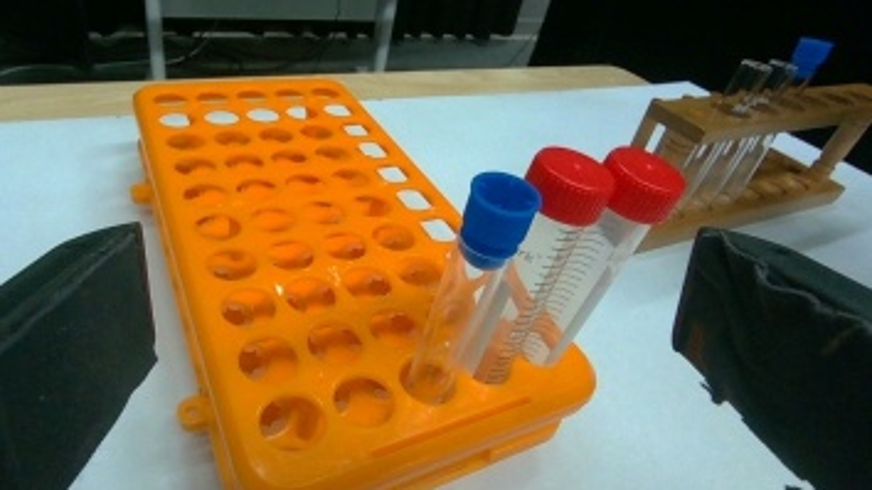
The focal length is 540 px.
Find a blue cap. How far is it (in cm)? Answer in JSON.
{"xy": [501, 205], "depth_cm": 12.6}
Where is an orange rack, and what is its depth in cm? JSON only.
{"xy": [306, 217], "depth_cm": 22.6}
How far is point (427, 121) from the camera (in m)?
0.424
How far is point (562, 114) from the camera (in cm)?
48.0
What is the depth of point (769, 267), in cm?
7.0
